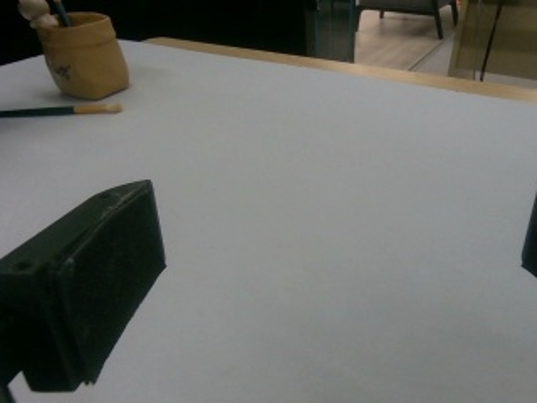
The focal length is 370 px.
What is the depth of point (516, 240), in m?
0.215
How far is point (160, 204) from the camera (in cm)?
25.7
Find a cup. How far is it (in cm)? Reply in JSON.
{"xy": [86, 56], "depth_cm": 38.4}
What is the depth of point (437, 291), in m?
0.189
